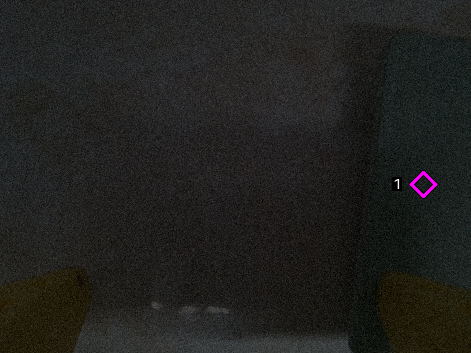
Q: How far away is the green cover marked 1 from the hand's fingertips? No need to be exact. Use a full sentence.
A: The green cover marked 1 is located 7 centimetres from the end effector's fingertips.
